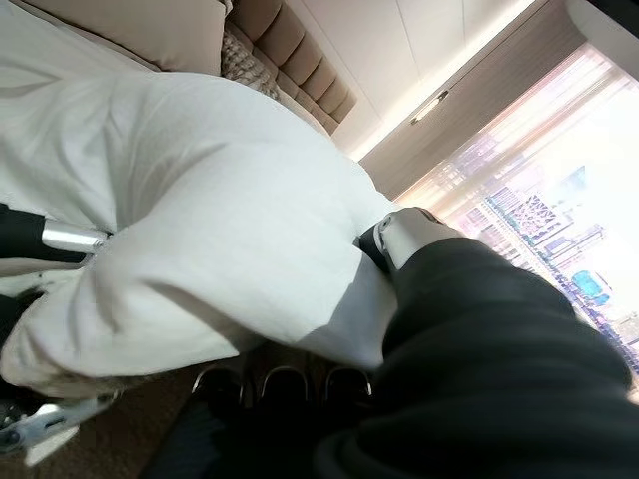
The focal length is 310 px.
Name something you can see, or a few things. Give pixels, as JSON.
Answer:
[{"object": "cloth", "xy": [200, 230]}]

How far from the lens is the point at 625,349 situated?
1.712 meters
